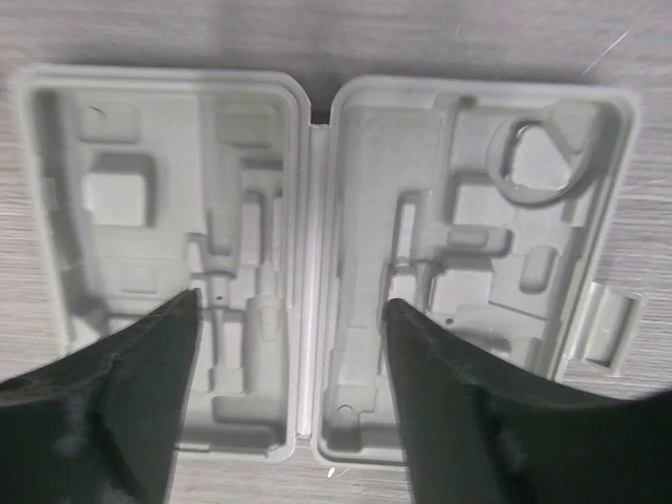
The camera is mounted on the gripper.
How much distance lies between the spot at pixel (319, 268) and the spot at pixel (11, 298), point to point?
a) 17.2 centimetres b) 26.0 centimetres
a
Report the depth value at the spot at pixel (268, 212).
a) 21.7 centimetres b) 6.9 centimetres c) 3.9 centimetres d) 12.2 centimetres
a
the spot at pixel (183, 42) further from lens than the spot at pixel (319, 268)
a) No b) Yes
a
Compute the depth of the spot at pixel (145, 467) in camera coordinates.
a) 5.9 centimetres b) 9.6 centimetres c) 3.6 centimetres d) 15.5 centimetres
b
